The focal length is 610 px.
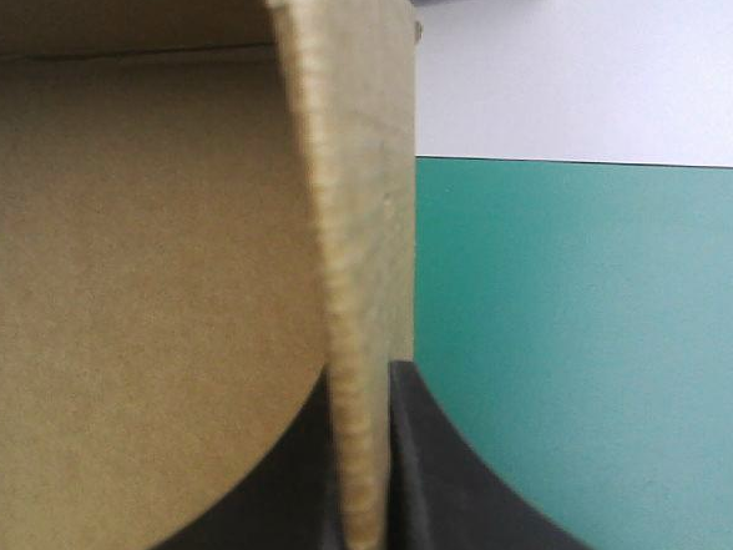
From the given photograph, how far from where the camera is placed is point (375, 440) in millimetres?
87

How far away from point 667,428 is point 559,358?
74mm

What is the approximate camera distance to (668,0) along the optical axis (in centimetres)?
54.4

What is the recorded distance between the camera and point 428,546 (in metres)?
0.065

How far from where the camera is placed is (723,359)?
1.243ft

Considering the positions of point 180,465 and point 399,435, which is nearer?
point 399,435

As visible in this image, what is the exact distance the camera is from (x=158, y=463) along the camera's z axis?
202 mm

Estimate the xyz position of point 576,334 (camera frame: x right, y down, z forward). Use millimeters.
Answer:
(141, 40, 418)

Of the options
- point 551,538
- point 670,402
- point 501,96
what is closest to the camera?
point 551,538

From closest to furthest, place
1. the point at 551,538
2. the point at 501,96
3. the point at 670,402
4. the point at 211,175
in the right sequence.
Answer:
the point at 551,538
the point at 211,175
the point at 670,402
the point at 501,96

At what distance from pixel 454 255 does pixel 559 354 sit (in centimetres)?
11.4

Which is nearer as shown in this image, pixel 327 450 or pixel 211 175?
pixel 327 450

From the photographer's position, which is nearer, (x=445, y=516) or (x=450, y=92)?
(x=445, y=516)

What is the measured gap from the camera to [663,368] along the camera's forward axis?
388mm

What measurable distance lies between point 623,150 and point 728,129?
0.238 feet

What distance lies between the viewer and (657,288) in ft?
1.359

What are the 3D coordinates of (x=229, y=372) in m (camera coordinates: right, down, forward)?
(-0.042, 0.030, 0.192)

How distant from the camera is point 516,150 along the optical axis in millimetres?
518

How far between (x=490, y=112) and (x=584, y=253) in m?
0.173

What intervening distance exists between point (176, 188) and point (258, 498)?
13.0 cm

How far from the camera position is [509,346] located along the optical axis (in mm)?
429

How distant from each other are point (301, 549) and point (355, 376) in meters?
0.022

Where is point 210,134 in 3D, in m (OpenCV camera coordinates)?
(-0.047, -0.042, 0.182)
